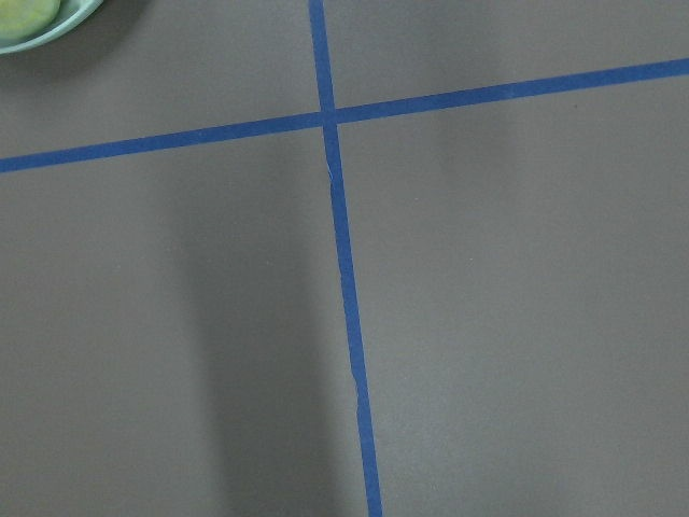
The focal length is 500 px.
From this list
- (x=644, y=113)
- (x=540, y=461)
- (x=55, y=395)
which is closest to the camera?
(x=644, y=113)

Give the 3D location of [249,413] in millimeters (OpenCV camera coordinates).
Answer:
(-70, 115, 366)

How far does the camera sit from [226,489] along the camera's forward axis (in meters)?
0.37

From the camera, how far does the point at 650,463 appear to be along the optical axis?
1.125 feet

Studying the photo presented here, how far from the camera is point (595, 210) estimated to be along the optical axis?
0.33 meters

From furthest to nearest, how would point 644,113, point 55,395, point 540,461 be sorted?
point 55,395, point 540,461, point 644,113

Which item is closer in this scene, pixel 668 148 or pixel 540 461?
pixel 668 148

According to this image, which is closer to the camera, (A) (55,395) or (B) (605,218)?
(B) (605,218)

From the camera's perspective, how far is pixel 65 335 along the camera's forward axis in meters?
0.37

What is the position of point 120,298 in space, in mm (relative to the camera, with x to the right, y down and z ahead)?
(-166, 31, 368)

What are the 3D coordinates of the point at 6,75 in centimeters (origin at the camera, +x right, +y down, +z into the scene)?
(-24.8, -13.3, 36.2)

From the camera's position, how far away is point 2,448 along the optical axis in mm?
385

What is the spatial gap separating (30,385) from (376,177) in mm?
306

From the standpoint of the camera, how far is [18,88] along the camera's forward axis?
36.2cm

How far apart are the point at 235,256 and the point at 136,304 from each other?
0.08m

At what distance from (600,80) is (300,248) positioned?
0.754ft

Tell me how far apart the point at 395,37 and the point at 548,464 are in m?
0.32

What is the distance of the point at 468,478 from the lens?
1.165 ft

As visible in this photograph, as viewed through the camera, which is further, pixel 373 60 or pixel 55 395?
pixel 55 395

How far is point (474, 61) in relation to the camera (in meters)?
0.33

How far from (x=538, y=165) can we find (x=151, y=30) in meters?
0.28

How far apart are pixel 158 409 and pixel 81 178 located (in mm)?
180

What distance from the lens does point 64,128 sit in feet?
1.19
